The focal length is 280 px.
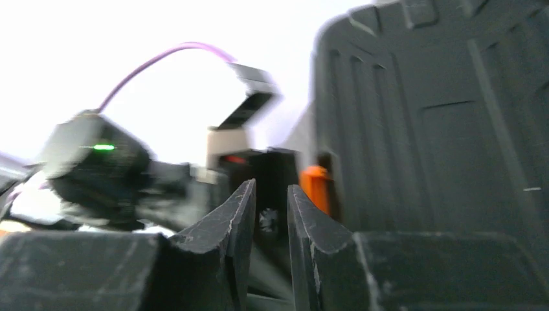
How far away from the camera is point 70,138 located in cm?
17.9

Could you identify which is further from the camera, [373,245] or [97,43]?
[97,43]

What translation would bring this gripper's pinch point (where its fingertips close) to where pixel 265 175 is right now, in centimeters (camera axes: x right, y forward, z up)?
(-0.5, 6.8, 0.2)

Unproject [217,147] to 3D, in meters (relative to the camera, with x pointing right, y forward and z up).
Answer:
(-0.039, 0.186, 0.006)

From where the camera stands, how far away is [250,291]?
17.1 centimetres

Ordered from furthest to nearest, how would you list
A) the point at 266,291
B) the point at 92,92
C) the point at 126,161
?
the point at 92,92 > the point at 126,161 > the point at 266,291

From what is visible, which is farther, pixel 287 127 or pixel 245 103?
pixel 287 127

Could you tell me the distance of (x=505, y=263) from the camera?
0.106 feet

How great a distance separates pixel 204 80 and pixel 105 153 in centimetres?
46.2

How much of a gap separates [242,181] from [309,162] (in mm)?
337

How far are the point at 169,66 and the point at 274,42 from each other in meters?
0.227

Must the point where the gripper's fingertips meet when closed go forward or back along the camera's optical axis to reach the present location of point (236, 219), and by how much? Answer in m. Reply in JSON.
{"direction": "back", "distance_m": 0.057}

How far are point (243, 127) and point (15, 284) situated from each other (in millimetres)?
185

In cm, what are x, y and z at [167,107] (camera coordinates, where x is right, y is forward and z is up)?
(-24.7, 63.5, 11.0)

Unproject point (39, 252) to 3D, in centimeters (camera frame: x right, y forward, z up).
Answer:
(-2.8, 3.3, -1.1)

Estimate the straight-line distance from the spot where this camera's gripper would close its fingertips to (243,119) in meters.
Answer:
0.071

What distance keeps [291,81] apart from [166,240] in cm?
61.8

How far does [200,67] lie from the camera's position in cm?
59.6

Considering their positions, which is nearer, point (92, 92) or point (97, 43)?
point (97, 43)

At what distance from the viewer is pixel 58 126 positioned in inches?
7.48

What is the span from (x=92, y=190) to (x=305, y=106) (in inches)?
19.40

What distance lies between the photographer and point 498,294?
0.099 feet

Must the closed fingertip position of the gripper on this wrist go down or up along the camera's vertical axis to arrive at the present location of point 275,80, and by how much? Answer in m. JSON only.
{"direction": "up", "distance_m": 0.186}

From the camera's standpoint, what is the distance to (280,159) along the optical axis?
0.224m

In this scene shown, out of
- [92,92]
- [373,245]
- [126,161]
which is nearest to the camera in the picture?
[373,245]

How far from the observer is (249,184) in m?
0.139

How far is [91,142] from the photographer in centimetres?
17.4
